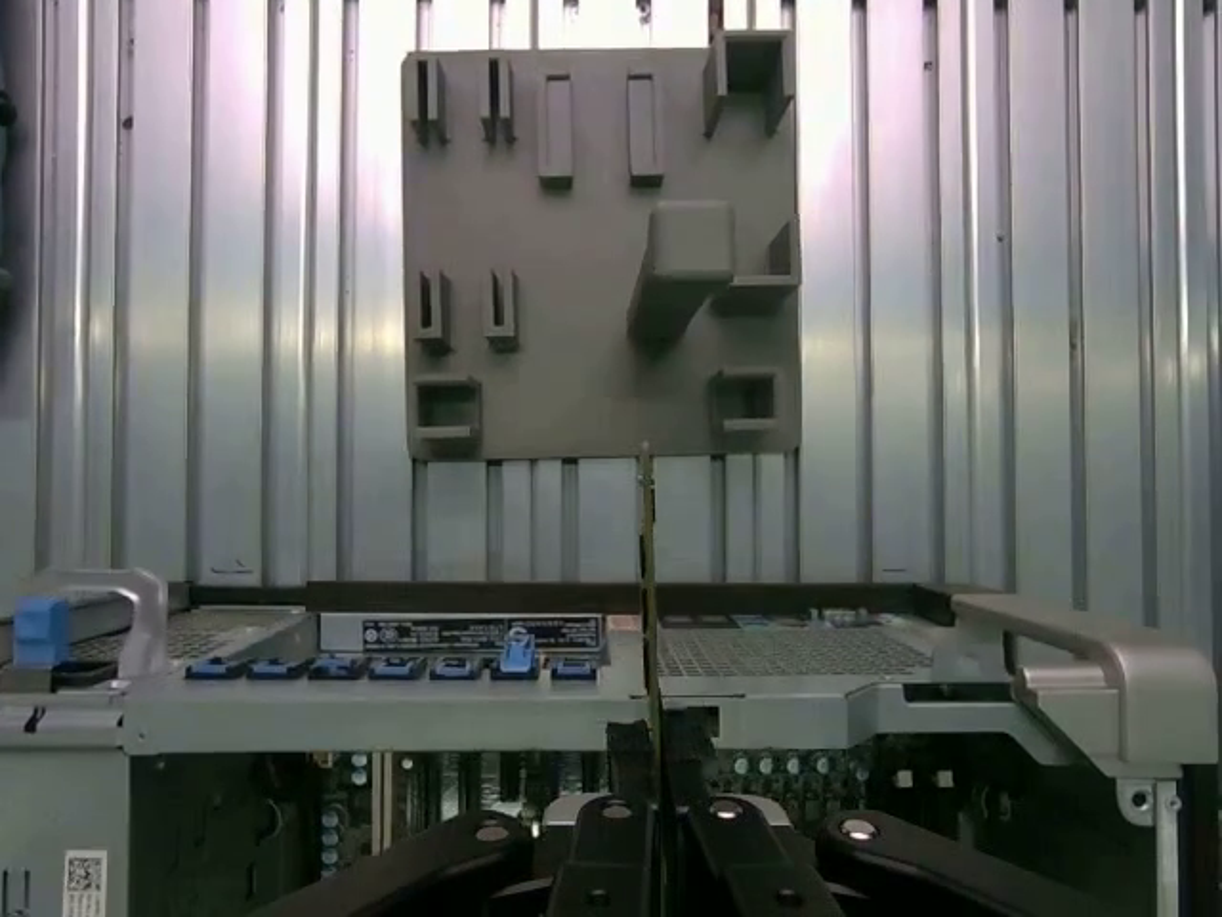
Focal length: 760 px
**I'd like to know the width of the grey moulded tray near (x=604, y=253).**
about 20.1 centimetres

